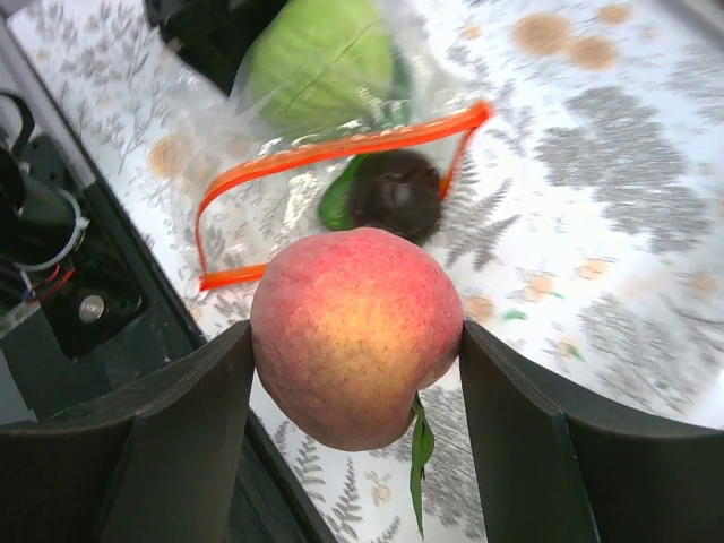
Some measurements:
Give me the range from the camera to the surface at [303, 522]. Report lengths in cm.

26.5

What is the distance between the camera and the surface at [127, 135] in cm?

37.0

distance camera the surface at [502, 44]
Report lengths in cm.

33.8

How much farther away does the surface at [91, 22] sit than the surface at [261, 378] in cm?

28.4

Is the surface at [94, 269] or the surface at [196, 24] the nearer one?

surface at [196, 24]

